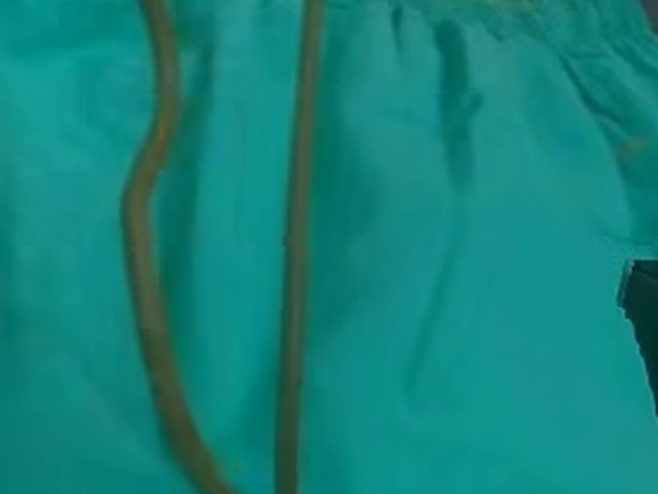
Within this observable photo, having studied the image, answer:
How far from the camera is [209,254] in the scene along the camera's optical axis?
21.4 cm

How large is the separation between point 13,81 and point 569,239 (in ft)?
0.488

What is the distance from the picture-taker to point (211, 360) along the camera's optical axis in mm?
198

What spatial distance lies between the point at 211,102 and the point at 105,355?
8.0cm

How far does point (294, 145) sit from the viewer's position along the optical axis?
0.241 m

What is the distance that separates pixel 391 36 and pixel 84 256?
12.1 cm

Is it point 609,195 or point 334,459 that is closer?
point 334,459

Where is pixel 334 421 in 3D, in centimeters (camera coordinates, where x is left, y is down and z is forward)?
(-0.1, 3.6, 19.1)

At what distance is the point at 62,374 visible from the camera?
17.7 cm

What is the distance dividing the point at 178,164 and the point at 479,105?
0.293 ft

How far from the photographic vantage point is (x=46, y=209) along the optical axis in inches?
7.94

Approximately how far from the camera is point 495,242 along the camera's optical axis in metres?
0.237

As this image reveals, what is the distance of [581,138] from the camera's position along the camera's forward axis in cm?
28.1

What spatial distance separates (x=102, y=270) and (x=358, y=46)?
10.9 cm

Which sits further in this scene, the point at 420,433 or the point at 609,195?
the point at 609,195

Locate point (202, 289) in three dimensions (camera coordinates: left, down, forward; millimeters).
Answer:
(28, 10, 208)

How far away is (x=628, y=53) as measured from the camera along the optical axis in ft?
1.028

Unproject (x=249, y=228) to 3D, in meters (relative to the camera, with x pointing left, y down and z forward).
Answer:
(0.019, -0.004, 0.222)

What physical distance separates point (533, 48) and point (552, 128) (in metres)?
0.031

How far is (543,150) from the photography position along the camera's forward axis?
269mm
